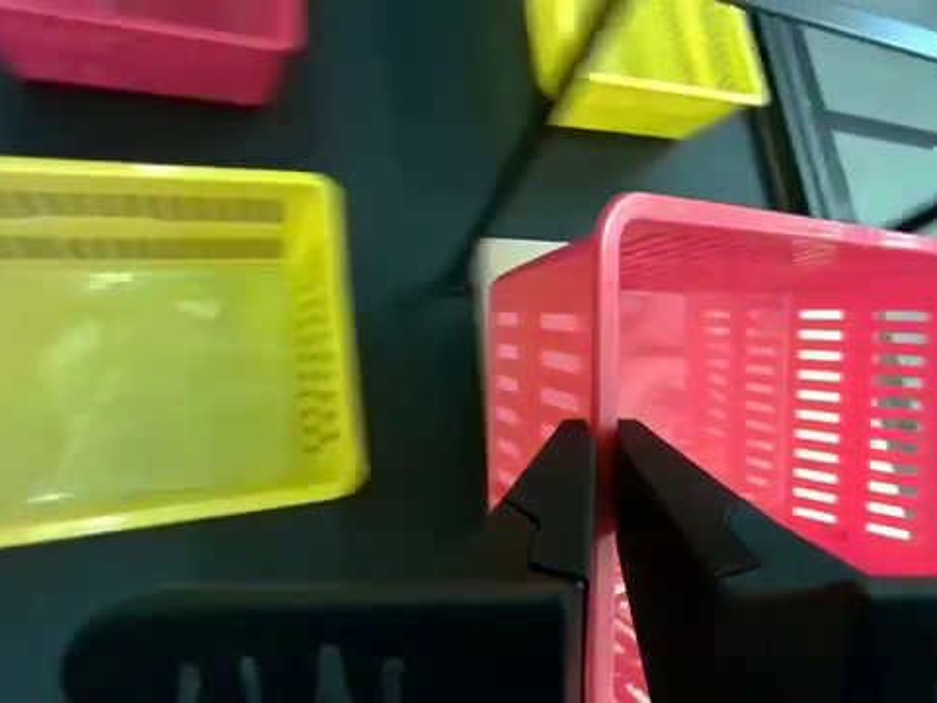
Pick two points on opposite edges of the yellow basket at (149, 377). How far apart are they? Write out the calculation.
Actual span ≈ 11.1 cm
Edges: (150, 166), (150, 524)
Apparent span = 524 − 166 = 358 px
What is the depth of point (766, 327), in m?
0.20
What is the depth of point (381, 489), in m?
0.25
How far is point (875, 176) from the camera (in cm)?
170.7
